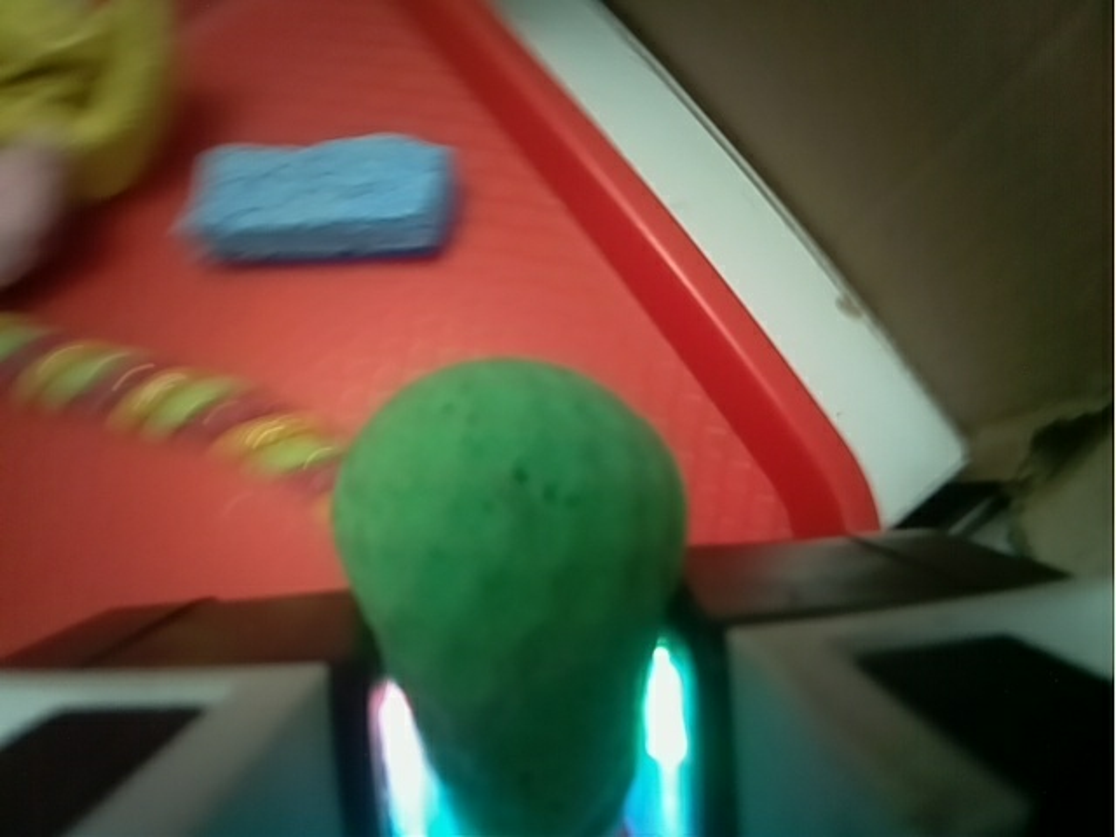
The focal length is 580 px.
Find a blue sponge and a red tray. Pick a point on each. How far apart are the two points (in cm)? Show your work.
Blue sponge: at (367, 196), depth ≈ 14.9 cm
Red tray: at (567, 269), depth ≈ 16.7 cm
Gap in the image plane ≈ 5.5 cm
Depth gap = 16.7 - 14.9 = 1.8 cm
Distance = √(gap in the image plane² + depth gap²) = √(5.5² + 1.8²) = 5.8 cm
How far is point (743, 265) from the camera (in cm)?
17.0
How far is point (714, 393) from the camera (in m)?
0.159
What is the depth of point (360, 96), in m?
0.175
